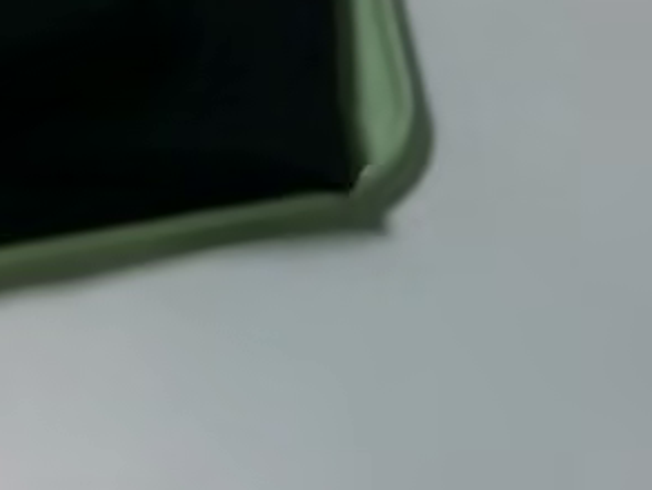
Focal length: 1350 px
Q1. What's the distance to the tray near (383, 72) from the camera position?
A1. The camera is 44.9 centimeters from the tray near (383, 72).

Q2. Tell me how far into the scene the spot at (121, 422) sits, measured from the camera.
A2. Close to 39.6 centimeters.

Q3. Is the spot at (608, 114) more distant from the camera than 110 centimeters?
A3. No.

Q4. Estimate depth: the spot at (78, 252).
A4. Depth: 41.9 centimeters.

